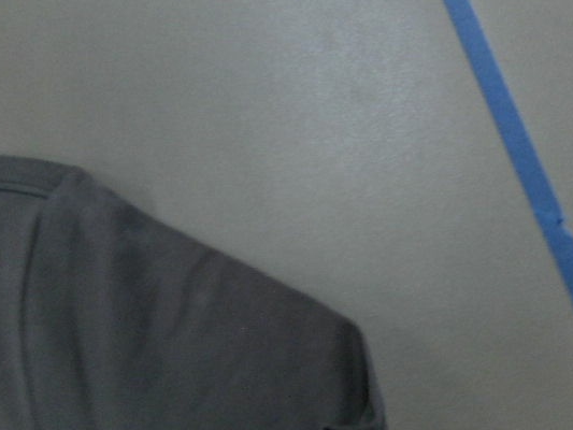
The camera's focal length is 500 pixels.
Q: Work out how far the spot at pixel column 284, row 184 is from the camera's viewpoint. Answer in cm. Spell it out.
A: twenty centimetres
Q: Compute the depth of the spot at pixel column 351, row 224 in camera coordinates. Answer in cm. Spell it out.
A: twenty centimetres
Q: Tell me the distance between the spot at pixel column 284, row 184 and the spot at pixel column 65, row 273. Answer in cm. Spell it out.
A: ten centimetres
